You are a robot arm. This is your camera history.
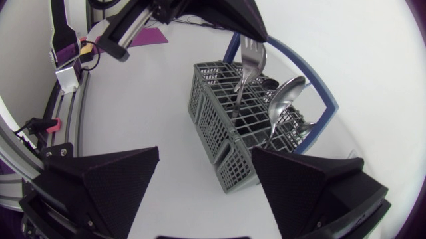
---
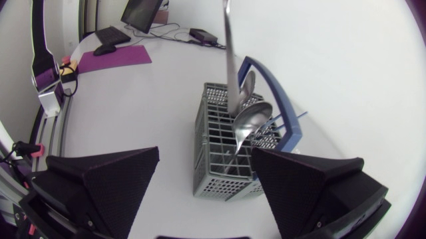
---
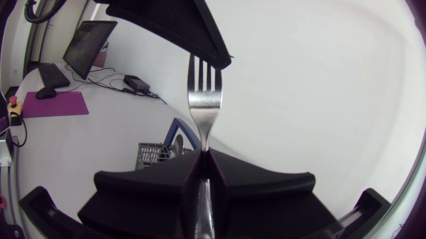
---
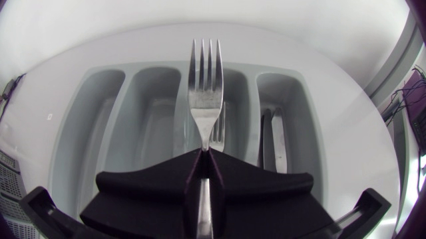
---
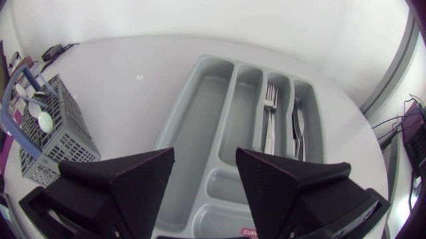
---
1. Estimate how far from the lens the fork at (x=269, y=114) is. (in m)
0.295
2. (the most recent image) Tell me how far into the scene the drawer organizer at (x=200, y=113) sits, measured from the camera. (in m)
0.304
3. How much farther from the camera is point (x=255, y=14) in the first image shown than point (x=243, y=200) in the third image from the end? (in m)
0.061
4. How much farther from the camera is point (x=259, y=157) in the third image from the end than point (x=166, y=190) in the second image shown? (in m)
0.312
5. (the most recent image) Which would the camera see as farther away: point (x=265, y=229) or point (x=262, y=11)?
point (x=262, y=11)
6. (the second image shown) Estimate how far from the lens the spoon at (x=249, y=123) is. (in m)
0.193
